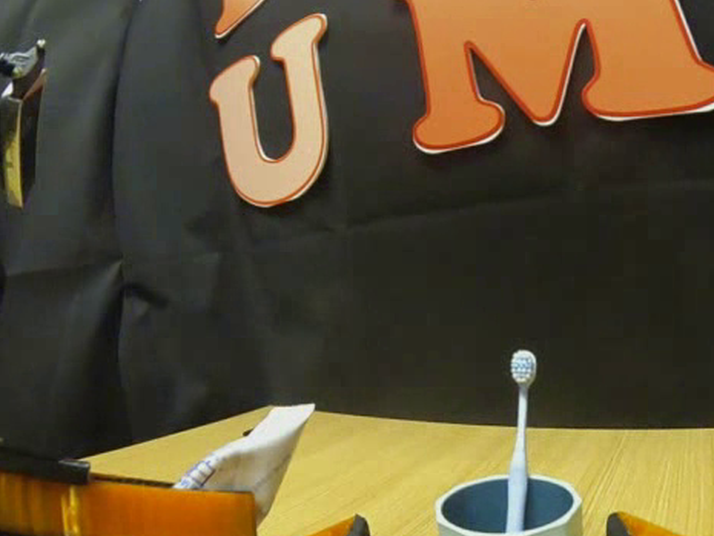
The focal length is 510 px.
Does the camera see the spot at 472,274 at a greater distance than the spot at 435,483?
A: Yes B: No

A

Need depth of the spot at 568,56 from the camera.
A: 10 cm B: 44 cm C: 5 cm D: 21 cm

B

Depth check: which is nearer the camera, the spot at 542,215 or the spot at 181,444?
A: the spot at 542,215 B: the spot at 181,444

A

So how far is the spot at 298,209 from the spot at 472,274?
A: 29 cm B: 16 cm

A

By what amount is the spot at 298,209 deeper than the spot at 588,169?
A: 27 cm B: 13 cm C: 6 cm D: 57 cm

A

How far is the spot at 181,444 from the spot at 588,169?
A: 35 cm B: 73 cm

B

